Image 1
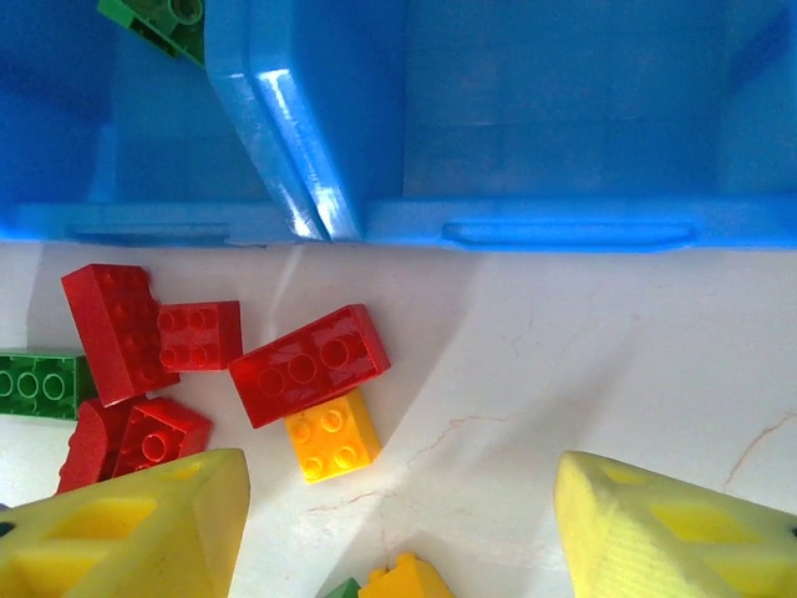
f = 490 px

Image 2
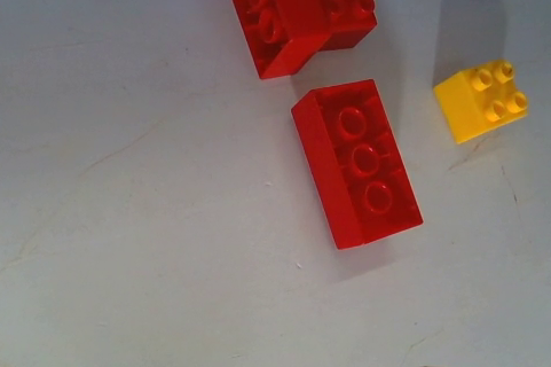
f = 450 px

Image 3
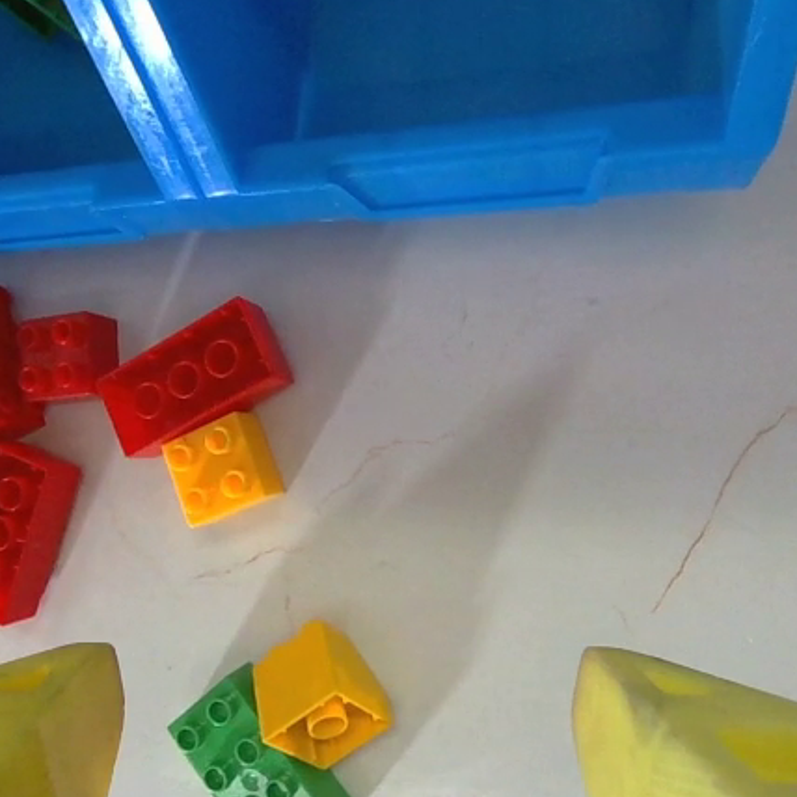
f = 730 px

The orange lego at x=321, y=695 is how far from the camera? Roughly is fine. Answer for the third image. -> about 227 mm
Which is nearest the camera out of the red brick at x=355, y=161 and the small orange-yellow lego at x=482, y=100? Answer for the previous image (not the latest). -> the red brick
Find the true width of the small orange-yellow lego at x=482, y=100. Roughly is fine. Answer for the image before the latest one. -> about 36 mm
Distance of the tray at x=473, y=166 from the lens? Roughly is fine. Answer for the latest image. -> about 199 mm
